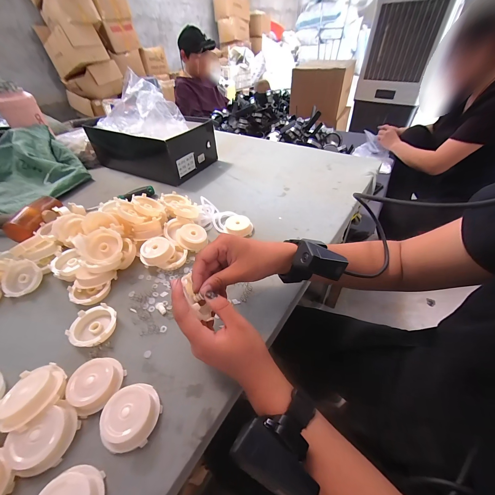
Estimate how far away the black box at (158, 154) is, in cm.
68.2
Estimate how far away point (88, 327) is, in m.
0.31
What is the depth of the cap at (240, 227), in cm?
46.6
